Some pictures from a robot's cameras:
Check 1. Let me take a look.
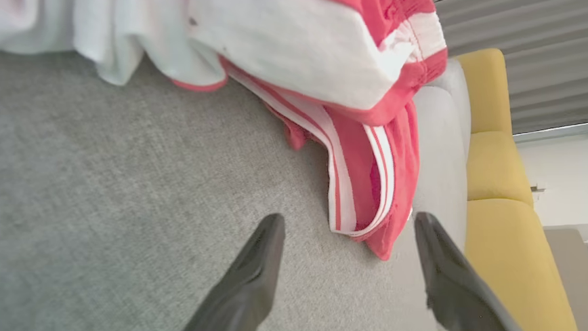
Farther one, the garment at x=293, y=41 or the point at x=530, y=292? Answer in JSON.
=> {"value": "point at x=530, y=292"}
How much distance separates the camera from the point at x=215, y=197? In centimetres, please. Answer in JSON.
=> {"value_cm": 14.0}
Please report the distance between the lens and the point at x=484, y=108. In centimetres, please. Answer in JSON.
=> {"value_cm": 251.1}
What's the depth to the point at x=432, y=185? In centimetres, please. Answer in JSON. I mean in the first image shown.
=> {"value_cm": 68.6}
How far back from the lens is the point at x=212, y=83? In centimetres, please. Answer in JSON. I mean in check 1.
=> {"value_cm": 12.5}
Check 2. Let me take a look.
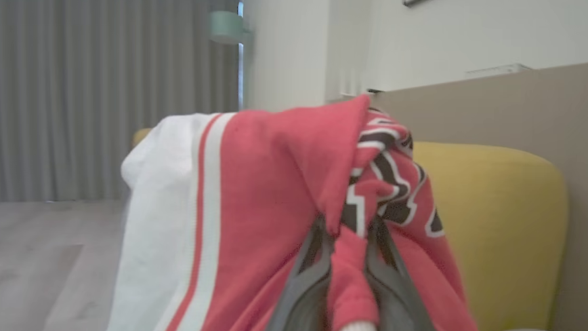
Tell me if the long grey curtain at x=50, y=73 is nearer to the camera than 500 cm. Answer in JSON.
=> {"value": true}
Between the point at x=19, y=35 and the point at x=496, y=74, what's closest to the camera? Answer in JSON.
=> {"value": "point at x=496, y=74"}
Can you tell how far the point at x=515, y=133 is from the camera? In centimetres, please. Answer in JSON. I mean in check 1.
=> {"value_cm": 320.9}
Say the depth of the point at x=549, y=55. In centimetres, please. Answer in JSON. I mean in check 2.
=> {"value_cm": 97.0}
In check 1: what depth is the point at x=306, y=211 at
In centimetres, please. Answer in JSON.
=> {"value_cm": 18.7}
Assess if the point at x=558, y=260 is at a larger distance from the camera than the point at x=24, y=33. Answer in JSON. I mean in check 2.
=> {"value": false}
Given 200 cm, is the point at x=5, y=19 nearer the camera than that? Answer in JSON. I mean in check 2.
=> {"value": false}
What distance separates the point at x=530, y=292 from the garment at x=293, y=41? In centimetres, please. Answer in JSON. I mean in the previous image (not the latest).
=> {"value_cm": 117.9}
